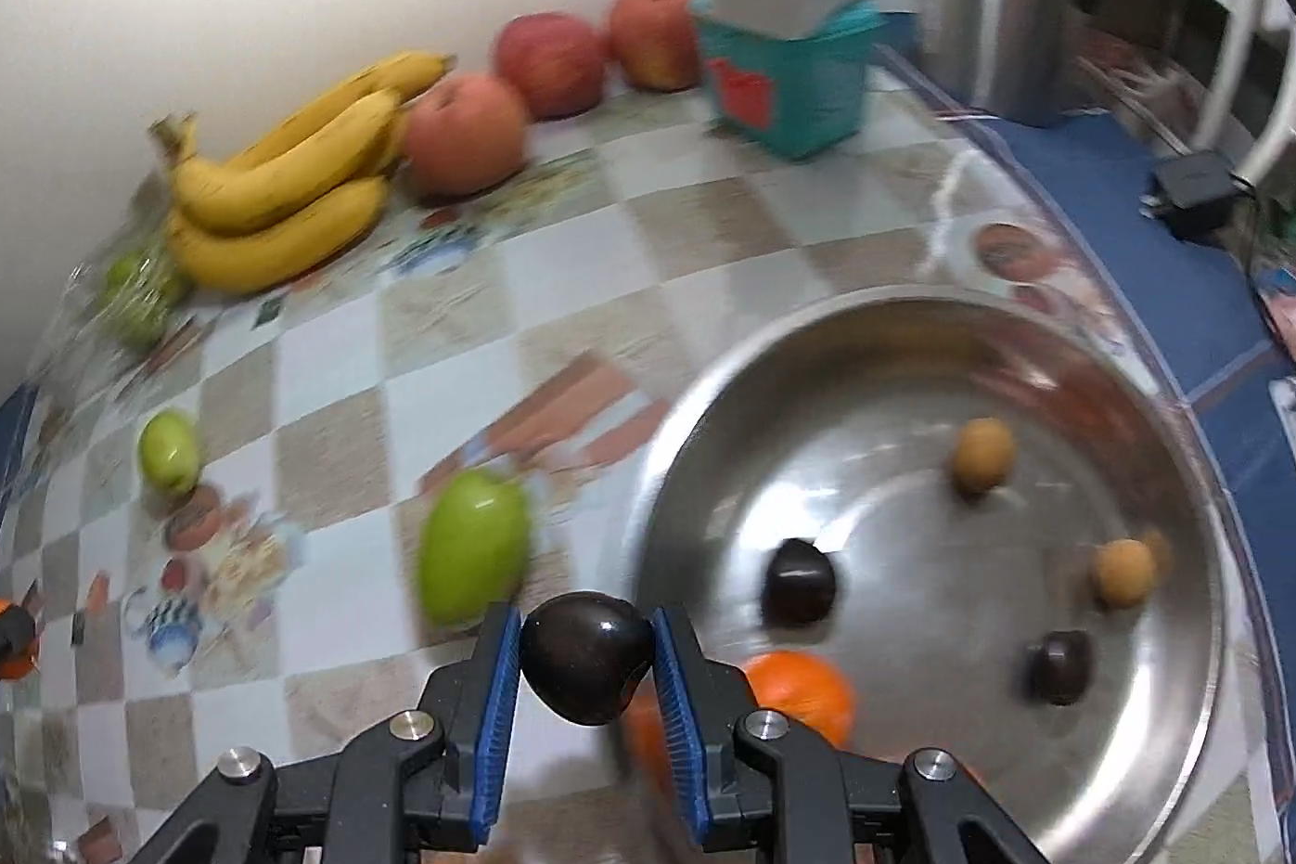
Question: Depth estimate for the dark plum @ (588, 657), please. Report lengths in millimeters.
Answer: About 111 millimeters from the camera.

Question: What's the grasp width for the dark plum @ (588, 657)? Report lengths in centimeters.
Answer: Just about 2.8 centimeters.

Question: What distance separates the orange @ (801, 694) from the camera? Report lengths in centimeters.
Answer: Depth: 13.7 centimeters.

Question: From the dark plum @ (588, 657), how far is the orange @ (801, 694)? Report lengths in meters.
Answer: It's about 0.068 meters.

